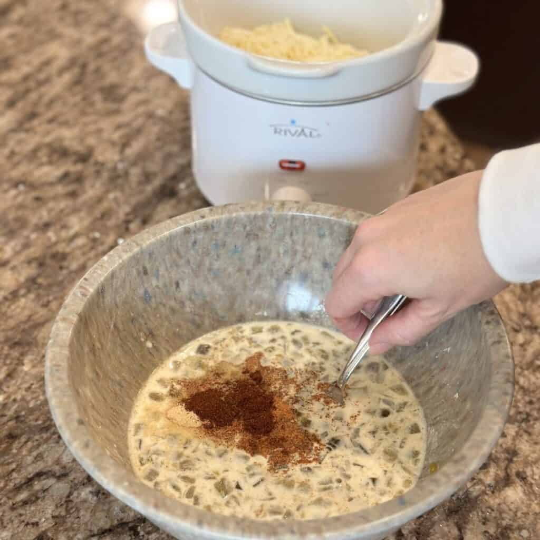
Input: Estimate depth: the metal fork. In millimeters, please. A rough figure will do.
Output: About 704 millimeters.
